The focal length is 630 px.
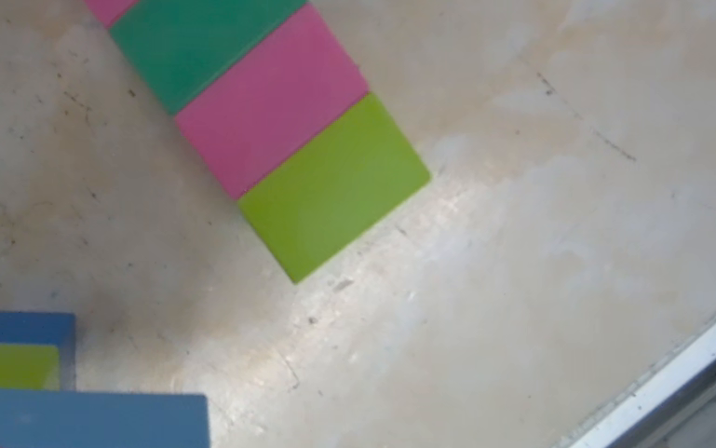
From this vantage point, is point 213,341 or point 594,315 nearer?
point 213,341

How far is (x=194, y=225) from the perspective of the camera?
144 millimetres

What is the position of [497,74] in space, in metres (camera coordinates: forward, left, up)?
(0.153, -0.029, 0.031)

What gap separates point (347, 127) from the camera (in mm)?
116

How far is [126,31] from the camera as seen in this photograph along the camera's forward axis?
0.102 metres

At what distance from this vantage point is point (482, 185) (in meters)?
0.159

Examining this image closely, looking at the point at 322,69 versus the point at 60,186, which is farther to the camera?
the point at 60,186

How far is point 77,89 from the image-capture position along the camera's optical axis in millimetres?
129

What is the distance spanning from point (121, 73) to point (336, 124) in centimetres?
5.2

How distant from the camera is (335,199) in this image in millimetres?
119

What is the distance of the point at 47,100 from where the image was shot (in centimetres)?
12.8

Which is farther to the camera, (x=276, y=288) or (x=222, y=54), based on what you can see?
(x=276, y=288)

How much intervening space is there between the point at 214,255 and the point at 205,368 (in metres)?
0.027

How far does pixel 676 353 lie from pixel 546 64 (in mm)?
73

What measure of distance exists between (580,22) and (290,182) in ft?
0.256

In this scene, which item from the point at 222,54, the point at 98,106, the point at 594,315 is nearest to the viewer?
the point at 222,54

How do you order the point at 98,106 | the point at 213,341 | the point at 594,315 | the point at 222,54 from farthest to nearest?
the point at 594,315 > the point at 213,341 > the point at 98,106 > the point at 222,54

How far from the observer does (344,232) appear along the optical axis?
0.122m

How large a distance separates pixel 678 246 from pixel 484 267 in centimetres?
4.4

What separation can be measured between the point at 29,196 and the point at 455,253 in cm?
10.1

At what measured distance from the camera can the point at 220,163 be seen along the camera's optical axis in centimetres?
11.2

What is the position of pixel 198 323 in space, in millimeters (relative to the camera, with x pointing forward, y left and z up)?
(150, 39, -23)

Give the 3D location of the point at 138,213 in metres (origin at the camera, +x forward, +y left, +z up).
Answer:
(0.140, 0.051, 0.002)
